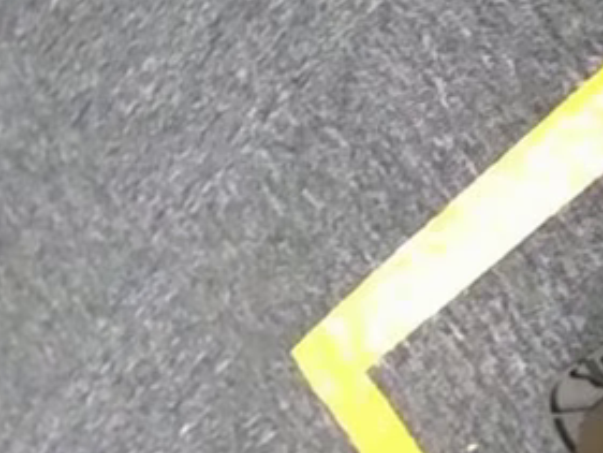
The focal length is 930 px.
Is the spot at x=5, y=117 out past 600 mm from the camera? yes
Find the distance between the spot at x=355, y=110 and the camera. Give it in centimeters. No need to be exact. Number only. 79
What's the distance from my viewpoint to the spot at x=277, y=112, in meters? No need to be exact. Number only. 0.84
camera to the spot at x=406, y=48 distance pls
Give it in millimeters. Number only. 755
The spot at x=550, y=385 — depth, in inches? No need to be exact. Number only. 28
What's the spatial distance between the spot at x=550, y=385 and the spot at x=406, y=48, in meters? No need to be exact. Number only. 0.30
